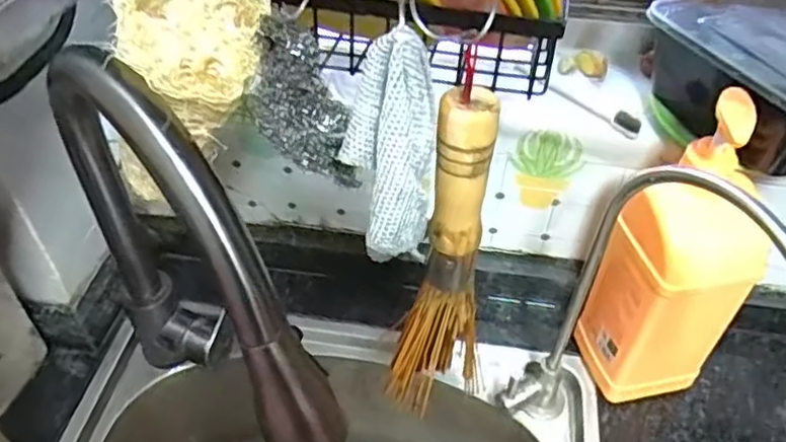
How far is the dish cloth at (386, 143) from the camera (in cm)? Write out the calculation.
Edge pixels: (392, 29), (385, 262)
Physical size across the view ≈ 10.9 cm
Size in pixels = √((392 − 385)² + (262 − 29)²) = 233 px
Focal length ≈ 650 px
Distance from the camera = focal length × physical size ÷ size in pixels = 650 × 10.9 ÷ 233 = 30.4 cm
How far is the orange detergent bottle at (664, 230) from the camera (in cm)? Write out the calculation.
Edge pixels: (754, 106), (584, 363)
Physical size across the view ≈ 24.6 cm
Size in pixels = √((754 − 584)² + (363 − 106)²) = 308 px
Distance from the camera = focal length × physical size ÷ size in pixels = 650 × 24.6 ÷ 308 = 51.9 cm
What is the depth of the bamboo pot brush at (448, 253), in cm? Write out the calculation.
Edge pixels: (474, 47), (406, 406)
Physical size across the view ≈ 21.5 cm
Size in pixels = √((474 − 406)² + (406 − 47)²) = 365 px
Distance from the camera = focal length × physical size ÷ size in pixels = 650 × 21.5 ÷ 365 = 38.3 cm
